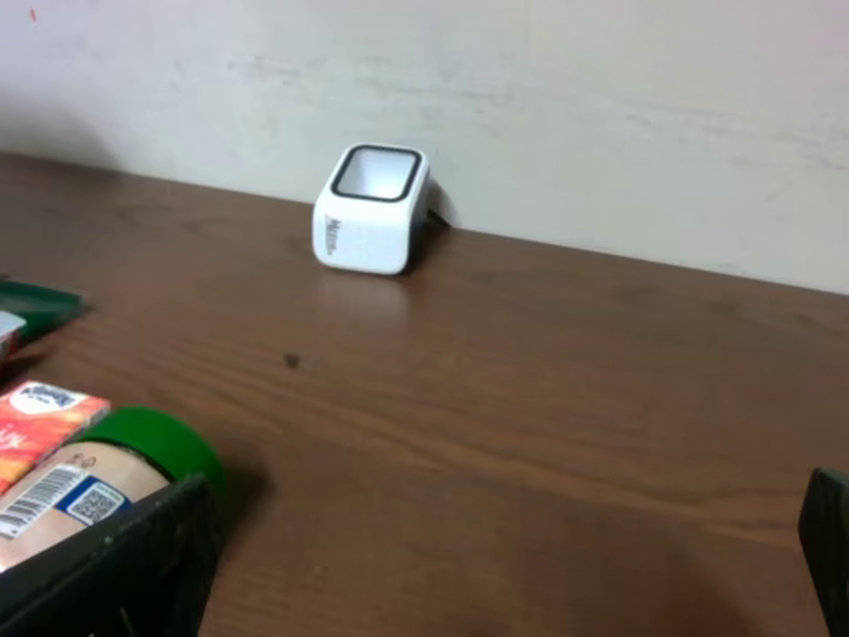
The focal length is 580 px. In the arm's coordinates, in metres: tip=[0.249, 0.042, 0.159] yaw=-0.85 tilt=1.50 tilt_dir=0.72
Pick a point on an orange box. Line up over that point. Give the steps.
Orange box: at (20, 427)
Going straight down, the gripper lands: below the picture
Offset right in the picture ≈ -0.238 m
Offset up in the picture ≈ 0.157 m
Picture right, in the arm's axes = (cos(yaw), sin(yaw)) = (cos(-0.85), sin(-0.85)) = (0.660, -0.751)
Picture up, in the arm's axes = (-sin(yaw), cos(yaw)) = (0.751, 0.660)
Move = offset right × picture right + offset up × picture up = -0.238 × (0.660, -0.751) + 0.157 × (0.751, 0.660) = (-0.039, 0.282) m
Goal = tip + move = (0.249, 0.042) + (-0.039, 0.282) = (0.210, 0.324) m
Distance to move = √((-0.039)² + 0.282²) = 0.285 m
Already lined up (within 0.02 m)? 0.285 ≥ 0.02, so no
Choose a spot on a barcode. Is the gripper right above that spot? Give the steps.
Barcode: at (52, 487)
Going straight down, the gripper lands: below the picture
Offset right in the picture ≈ -0.162 m
Offset up in the picture ≈ 0.087 m
Picture right, in the arm's axes = (cos(yaw), sin(yaw)) = (cos(-0.85), sin(-0.85)) = (0.660, -0.751)
Picture up, in the arm's axes = (-sin(yaw), cos(yaw)) = (0.751, 0.660)
Move = offset right × picture right + offset up × picture up = -0.162 × (0.660, -0.751) + 0.087 × (0.751, 0.660) = (-0.042, 0.179) m
Goal = tip + move = (0.249, 0.042) + (-0.042, 0.179) = (0.207, 0.221) m
Distance to move = √((-0.042)² + 0.179²) = 0.184 m
Lined up (within 0.02 m)? 0.184 ≥ 0.02, so no
